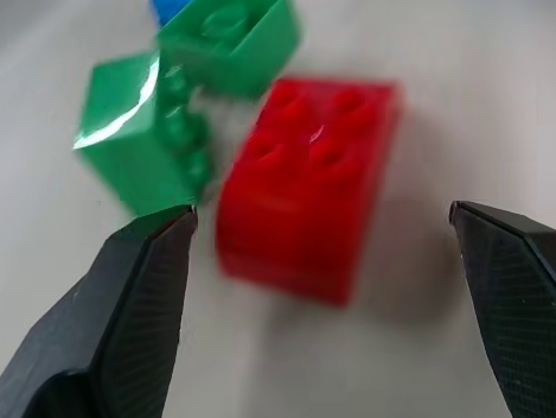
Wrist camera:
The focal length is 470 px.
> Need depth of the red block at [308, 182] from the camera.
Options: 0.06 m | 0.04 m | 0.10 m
0.10 m
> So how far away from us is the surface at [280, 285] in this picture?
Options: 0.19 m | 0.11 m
0.11 m
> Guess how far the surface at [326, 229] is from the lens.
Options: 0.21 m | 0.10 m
0.10 m
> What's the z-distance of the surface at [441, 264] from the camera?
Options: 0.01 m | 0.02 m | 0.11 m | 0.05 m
0.11 m
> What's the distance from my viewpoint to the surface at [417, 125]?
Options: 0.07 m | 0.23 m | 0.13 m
0.13 m
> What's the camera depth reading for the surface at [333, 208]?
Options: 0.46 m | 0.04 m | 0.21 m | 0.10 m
0.10 m
